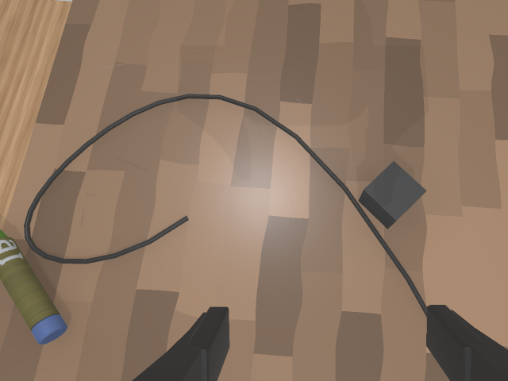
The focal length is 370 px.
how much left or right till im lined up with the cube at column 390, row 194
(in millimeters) That's 49 mm right.
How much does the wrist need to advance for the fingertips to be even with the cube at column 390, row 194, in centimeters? 10.8 cm or so.
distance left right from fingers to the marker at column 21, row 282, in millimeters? Best guess: 192 mm left.
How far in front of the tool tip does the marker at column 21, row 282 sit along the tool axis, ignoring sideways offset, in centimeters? Roughly 10.7 cm ahead of the tips.
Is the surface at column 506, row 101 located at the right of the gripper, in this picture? yes
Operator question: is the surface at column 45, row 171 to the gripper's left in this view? yes
